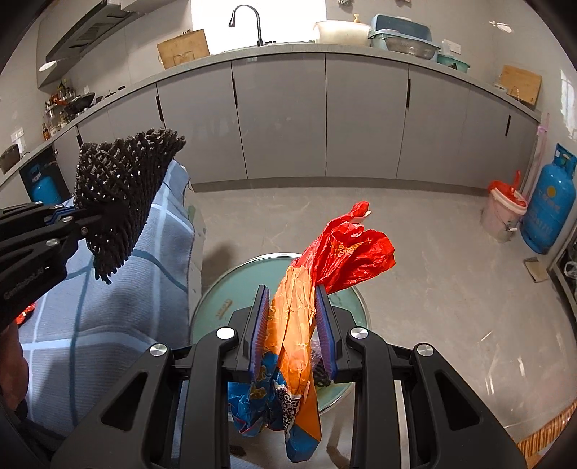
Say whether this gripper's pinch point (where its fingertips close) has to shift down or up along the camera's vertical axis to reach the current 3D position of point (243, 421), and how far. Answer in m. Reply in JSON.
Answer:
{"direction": "down", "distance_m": 0.048}

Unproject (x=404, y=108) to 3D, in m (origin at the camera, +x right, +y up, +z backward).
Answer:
(0.566, 0.630, -0.848)

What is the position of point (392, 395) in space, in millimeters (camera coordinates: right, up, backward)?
(28, -44, -45)

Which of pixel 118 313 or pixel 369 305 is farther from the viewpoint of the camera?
pixel 369 305

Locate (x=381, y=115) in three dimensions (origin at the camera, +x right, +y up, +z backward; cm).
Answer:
(44.9, 58.6, -89.7)

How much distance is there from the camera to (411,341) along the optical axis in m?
0.568

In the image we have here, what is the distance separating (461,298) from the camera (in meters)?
0.640

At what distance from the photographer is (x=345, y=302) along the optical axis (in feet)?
0.911

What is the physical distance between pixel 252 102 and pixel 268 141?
21.4 cm

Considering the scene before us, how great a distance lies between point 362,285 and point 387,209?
49.5 cm

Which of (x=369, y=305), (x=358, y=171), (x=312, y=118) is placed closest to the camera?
(x=369, y=305)

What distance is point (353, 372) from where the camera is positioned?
0.062 meters

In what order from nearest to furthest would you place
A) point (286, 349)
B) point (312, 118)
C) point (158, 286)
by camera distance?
point (286, 349), point (158, 286), point (312, 118)

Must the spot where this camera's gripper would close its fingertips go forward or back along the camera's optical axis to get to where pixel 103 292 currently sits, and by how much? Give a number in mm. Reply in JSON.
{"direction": "forward", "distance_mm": 29}

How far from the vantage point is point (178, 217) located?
31.3cm

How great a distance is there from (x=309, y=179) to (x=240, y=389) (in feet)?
3.841

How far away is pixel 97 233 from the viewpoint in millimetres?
99

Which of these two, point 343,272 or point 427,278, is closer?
point 343,272

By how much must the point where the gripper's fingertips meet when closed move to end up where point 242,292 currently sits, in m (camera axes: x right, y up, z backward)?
(-0.067, -0.041, -0.180)

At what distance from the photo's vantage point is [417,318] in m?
0.624

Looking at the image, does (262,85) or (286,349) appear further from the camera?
(262,85)

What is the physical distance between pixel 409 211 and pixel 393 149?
331 mm

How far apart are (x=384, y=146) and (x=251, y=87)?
0.716 m

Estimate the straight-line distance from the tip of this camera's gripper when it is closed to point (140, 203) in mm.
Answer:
123

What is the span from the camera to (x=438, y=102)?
0.784 meters

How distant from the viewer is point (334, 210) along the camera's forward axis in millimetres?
1066

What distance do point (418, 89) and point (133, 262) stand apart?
1.223 metres
